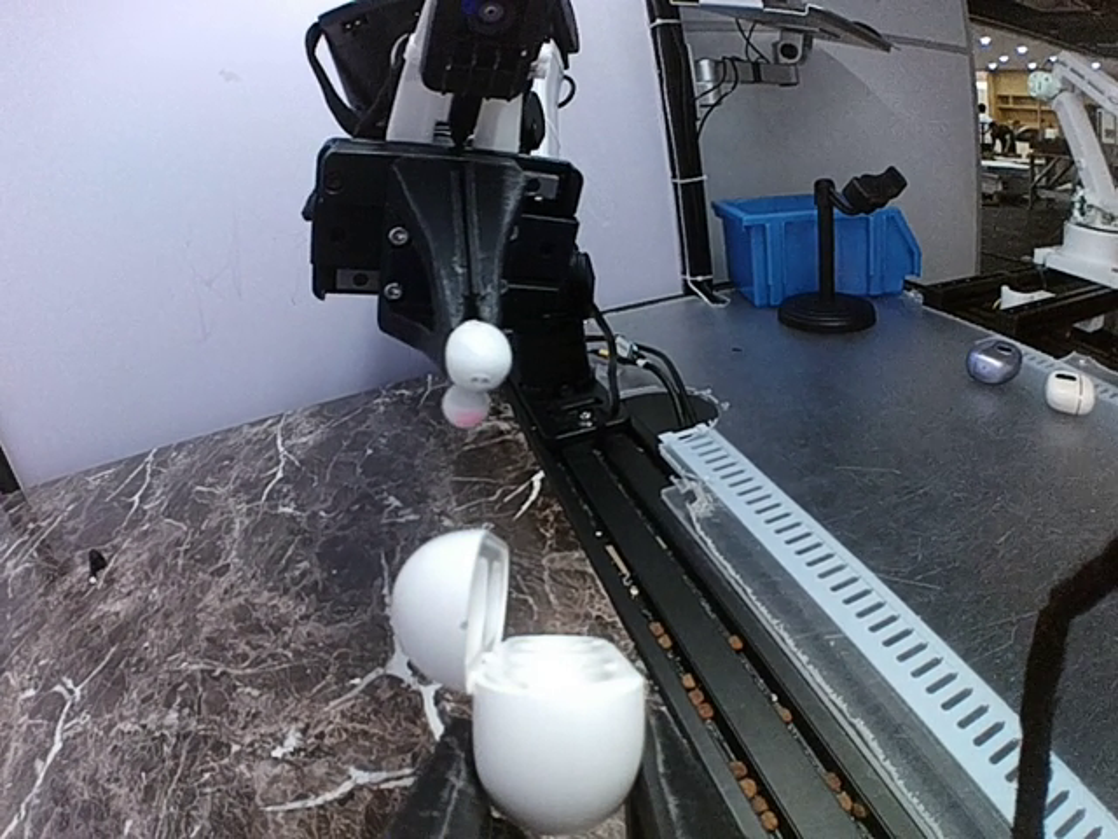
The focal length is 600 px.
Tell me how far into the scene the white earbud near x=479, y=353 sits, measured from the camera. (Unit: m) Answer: Approximately 0.139 meters.
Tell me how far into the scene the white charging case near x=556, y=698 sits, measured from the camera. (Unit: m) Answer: Approximately 0.067 meters.
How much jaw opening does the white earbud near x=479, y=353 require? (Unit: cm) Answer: Approximately 1.5 centimeters.
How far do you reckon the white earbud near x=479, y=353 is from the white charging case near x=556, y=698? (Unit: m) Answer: Approximately 0.089 meters.
